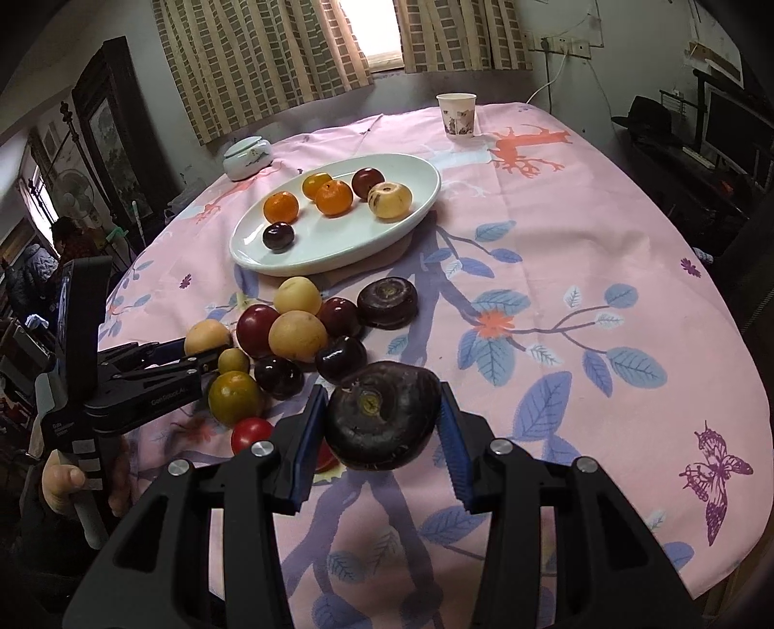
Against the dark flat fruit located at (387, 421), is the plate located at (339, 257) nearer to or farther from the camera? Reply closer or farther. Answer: Farther.
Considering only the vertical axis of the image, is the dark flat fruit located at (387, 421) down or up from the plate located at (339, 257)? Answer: Down.
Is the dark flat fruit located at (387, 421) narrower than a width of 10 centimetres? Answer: Yes.
